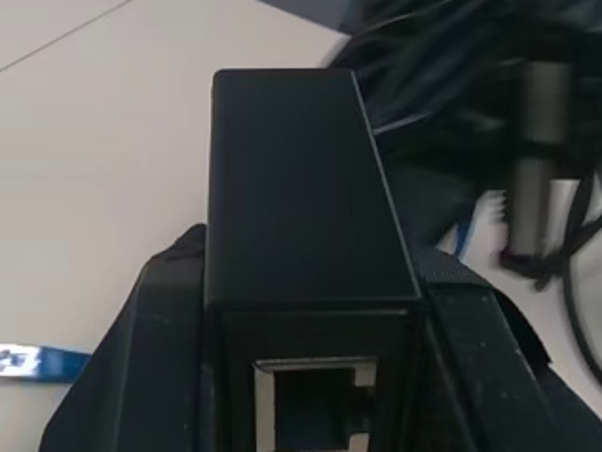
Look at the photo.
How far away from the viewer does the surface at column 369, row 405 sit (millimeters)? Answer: 75
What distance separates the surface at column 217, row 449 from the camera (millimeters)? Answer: 77
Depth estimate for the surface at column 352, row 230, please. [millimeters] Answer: 79
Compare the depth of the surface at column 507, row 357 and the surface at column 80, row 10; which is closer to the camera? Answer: surface at column 507, row 357
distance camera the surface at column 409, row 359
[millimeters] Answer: 73
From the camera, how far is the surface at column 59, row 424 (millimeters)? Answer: 64
